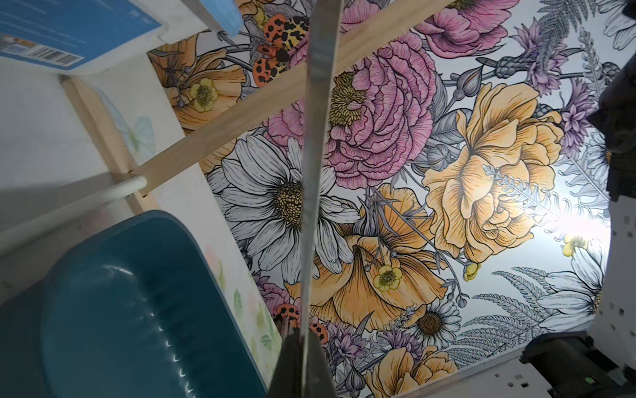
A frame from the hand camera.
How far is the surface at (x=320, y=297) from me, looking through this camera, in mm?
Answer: 697
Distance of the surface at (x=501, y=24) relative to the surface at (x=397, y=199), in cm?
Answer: 38.6
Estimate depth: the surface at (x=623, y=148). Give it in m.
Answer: 0.315
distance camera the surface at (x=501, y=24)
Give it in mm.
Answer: 600
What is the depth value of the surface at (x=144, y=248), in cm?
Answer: 25.7
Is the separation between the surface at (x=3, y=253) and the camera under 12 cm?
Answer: Nope.
